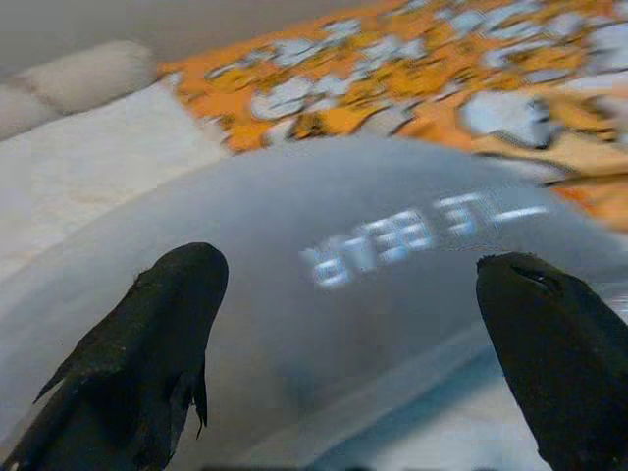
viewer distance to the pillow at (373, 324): 17.5 cm.
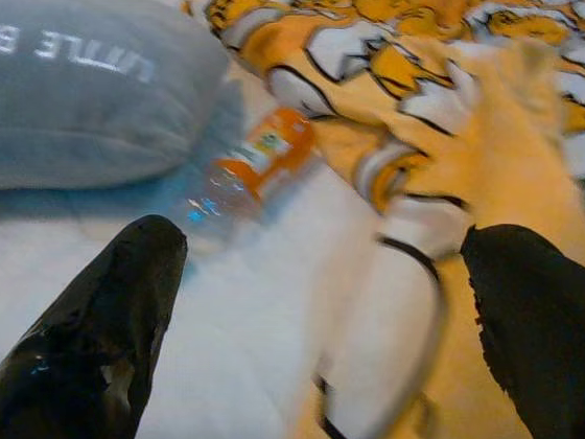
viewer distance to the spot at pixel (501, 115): 23.8 cm.
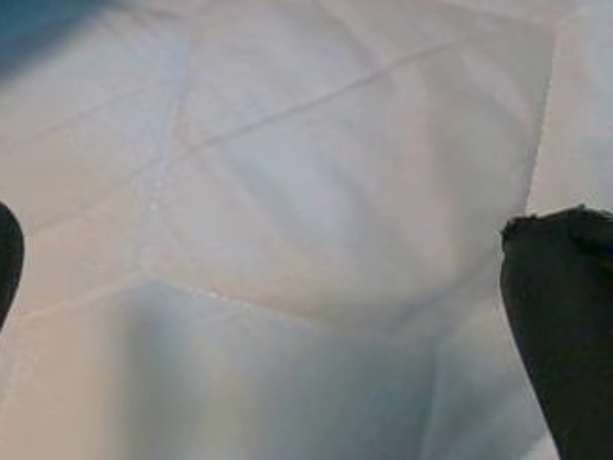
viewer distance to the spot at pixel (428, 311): 22.6 cm.
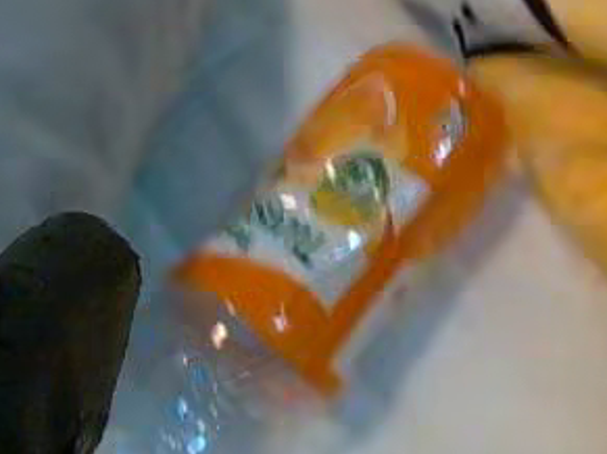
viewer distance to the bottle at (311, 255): 20.7 cm.
